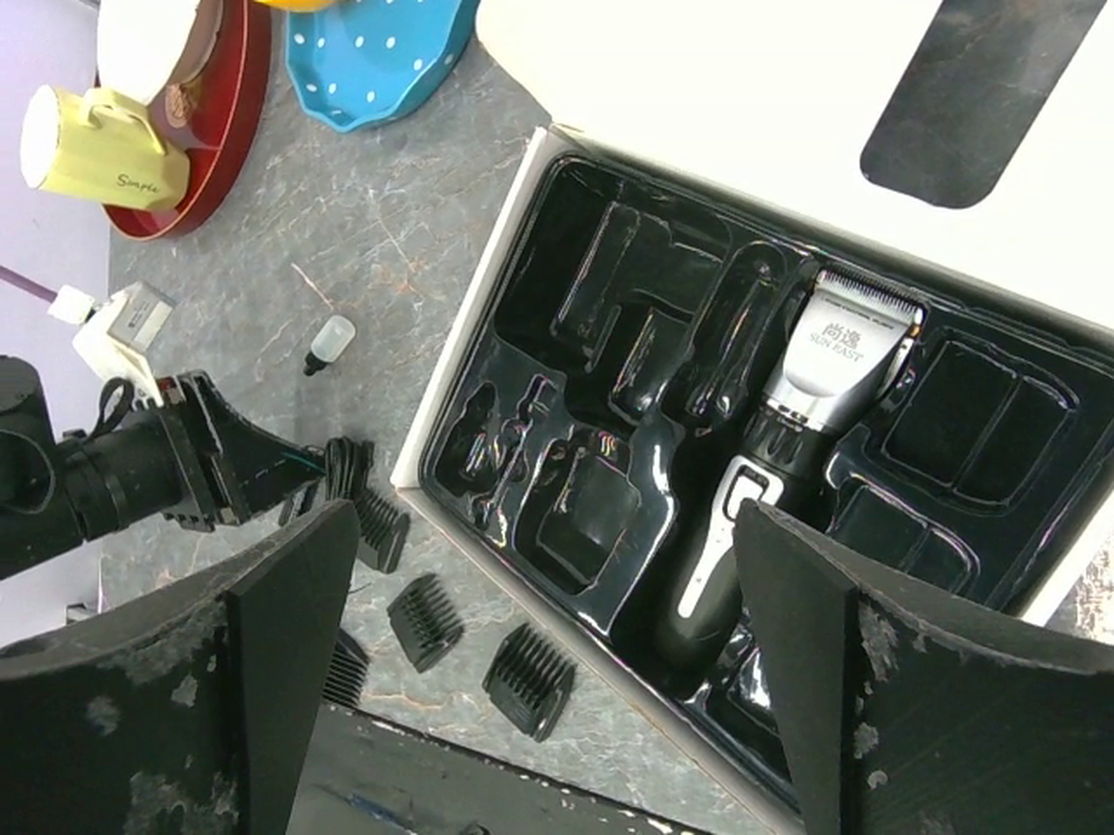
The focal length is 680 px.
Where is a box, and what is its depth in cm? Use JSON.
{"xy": [763, 131], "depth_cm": 26.2}
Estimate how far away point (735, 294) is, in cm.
28.4
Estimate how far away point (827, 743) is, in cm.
10.1
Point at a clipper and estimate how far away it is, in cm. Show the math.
Location: (853, 338)
Opposite edges: (691, 665), (878, 283)
Apparent span = sqrt((878 - 691)^2 + (665 - 283)^2) = 425 px
Actual span: about 17.4 cm
Depth = focal length * actual span / apparent span = 680 * 17.4 / 425 = 27.8 cm
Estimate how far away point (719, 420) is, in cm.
28.5
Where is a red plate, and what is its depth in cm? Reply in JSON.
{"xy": [206, 113], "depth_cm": 61.7}
